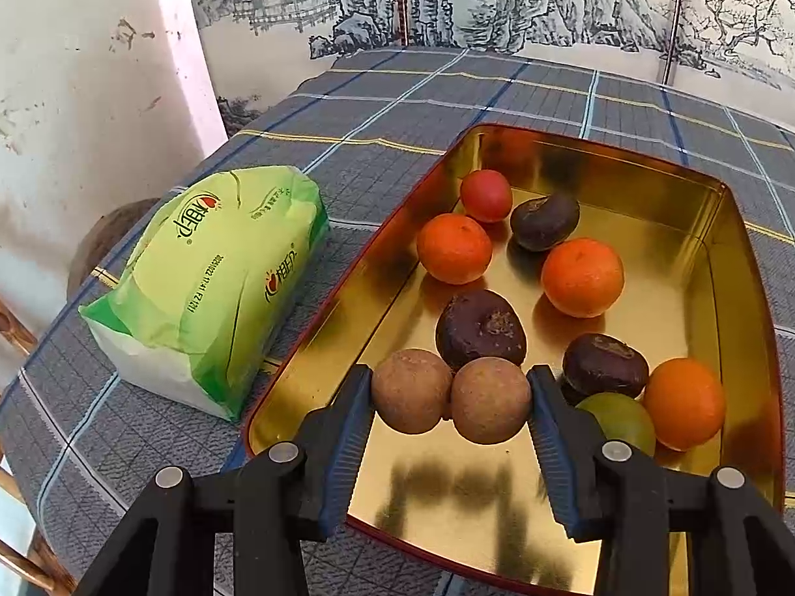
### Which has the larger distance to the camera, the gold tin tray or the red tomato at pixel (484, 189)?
red tomato

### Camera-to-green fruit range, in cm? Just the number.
12.6

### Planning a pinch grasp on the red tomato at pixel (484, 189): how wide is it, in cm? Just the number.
3.1

